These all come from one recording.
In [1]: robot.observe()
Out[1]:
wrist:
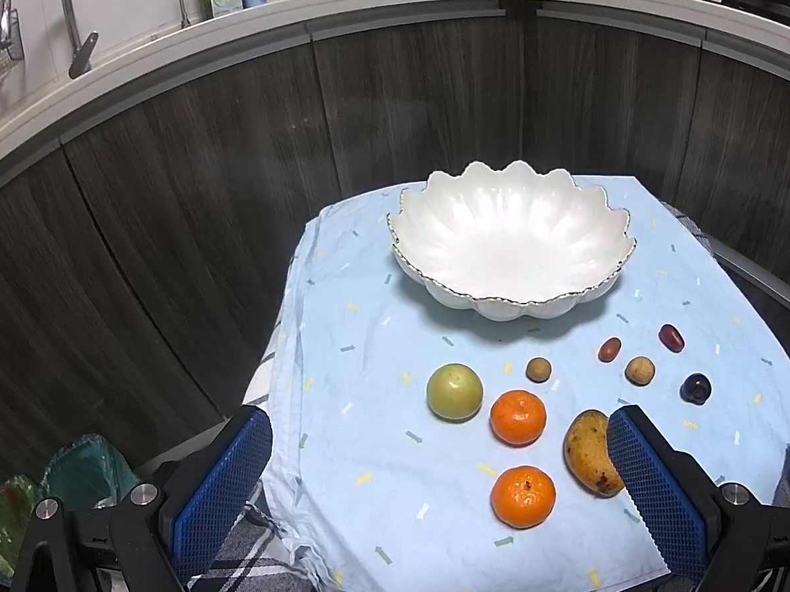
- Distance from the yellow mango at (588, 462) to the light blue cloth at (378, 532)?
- ~16.6 centimetres
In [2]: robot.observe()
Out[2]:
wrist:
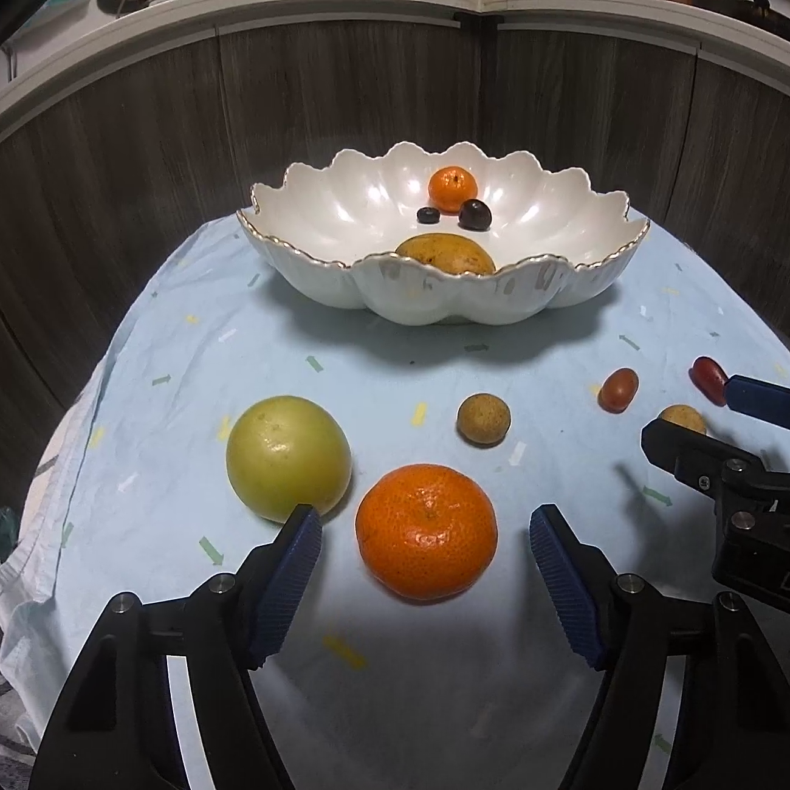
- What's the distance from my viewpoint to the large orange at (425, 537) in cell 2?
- ~10.2 centimetres
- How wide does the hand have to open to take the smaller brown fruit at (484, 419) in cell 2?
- ~2.3 centimetres
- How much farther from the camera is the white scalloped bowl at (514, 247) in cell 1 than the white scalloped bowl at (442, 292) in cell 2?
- 35.8 centimetres
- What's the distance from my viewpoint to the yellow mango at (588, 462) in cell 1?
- ~27.0 centimetres
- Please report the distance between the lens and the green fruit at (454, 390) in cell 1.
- ~32.1 centimetres
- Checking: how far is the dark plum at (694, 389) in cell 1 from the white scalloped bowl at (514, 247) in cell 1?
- ~28.3 centimetres
